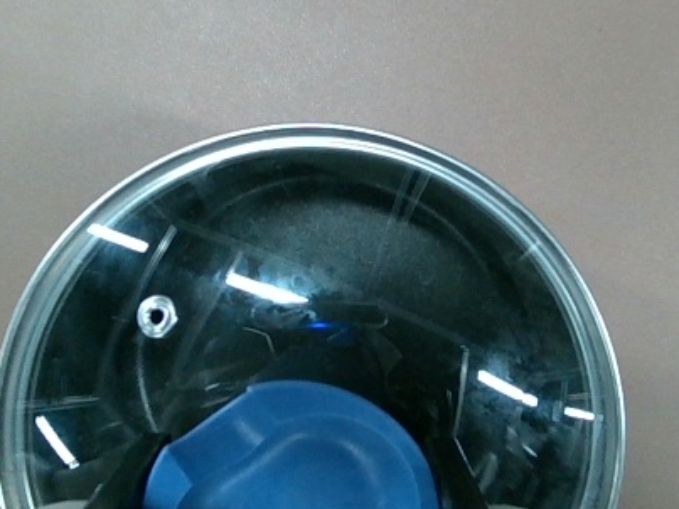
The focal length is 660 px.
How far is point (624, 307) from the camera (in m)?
0.266
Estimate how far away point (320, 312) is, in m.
0.211
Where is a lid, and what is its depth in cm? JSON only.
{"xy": [342, 257], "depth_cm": 20.8}
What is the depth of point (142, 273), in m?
0.192
